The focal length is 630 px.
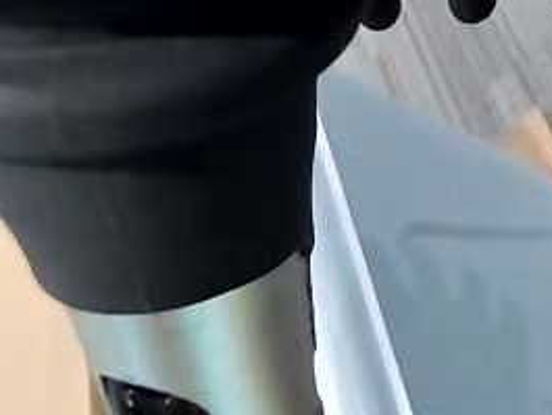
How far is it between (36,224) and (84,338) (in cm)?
1.4

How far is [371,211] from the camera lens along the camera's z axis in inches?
12.45

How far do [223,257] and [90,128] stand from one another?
18 mm

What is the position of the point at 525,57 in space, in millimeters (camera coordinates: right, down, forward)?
(283, -171, 673)

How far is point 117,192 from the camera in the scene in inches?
2.27

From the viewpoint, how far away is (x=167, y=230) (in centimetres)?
6.0

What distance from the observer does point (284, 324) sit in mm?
71

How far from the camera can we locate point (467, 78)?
0.735 metres

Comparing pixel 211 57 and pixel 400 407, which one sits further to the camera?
pixel 400 407

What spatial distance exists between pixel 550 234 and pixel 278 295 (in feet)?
1.436

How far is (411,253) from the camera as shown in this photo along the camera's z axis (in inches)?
12.49

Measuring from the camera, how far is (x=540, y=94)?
0.655 metres

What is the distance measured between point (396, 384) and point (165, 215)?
0.726ft

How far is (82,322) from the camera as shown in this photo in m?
0.068

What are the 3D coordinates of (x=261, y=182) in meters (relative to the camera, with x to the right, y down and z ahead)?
(-0.001, -0.003, 0.062)

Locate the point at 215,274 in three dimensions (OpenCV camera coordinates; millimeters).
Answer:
(-5, 6, 63)

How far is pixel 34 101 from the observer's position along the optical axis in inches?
2.07

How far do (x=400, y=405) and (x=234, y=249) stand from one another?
0.699 feet

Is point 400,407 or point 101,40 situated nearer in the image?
point 101,40
